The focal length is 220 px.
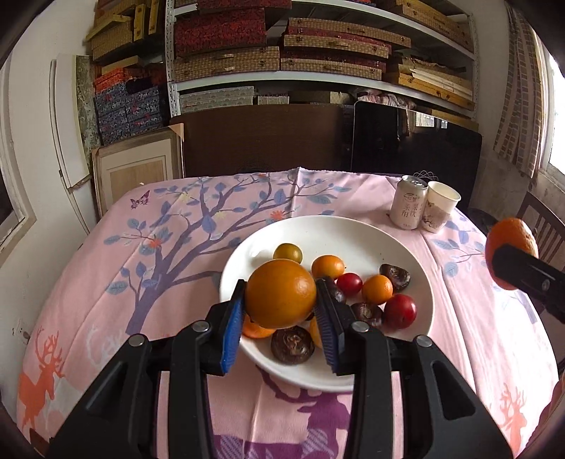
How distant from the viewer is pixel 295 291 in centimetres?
9.7

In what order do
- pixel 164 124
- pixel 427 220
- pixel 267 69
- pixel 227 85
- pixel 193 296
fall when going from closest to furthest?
1. pixel 193 296
2. pixel 427 220
3. pixel 267 69
4. pixel 227 85
5. pixel 164 124

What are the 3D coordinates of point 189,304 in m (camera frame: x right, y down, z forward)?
(-0.111, 0.089, 0.242)

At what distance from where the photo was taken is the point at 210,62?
2.492 ft

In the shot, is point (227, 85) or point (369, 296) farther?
point (227, 85)

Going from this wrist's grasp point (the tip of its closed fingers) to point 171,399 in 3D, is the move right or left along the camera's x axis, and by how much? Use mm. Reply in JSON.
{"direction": "left", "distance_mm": 30}

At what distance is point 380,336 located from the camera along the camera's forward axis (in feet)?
0.225

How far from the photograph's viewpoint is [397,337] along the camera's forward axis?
0.193 metres

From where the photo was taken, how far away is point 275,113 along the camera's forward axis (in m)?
0.940

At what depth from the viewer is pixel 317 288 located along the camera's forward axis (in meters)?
0.107

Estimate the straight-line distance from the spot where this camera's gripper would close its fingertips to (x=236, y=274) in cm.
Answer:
13.3

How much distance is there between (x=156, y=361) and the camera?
0.199 ft

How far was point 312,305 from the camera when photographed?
104 mm

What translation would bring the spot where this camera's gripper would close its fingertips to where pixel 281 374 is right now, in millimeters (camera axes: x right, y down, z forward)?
(2, 80, 18)

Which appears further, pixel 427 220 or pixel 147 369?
pixel 427 220

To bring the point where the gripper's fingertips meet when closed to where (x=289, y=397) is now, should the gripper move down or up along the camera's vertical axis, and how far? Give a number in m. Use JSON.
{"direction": "down", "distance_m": 0.119}

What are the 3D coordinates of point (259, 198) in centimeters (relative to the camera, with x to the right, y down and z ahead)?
(-4.0, -6.8, 43.8)

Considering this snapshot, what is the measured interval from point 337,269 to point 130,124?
4.484 ft

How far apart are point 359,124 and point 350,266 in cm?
86.8

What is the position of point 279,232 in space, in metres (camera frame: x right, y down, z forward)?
(0.000, 0.001, 0.316)

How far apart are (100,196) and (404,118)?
1.753 m

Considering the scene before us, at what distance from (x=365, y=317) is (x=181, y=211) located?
377 mm

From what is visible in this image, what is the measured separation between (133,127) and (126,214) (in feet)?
3.119

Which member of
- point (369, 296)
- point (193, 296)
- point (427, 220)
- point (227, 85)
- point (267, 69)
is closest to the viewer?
point (369, 296)

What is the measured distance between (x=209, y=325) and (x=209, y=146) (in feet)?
3.558

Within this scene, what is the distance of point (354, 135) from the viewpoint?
0.922m

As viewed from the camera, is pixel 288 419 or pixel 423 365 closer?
pixel 423 365
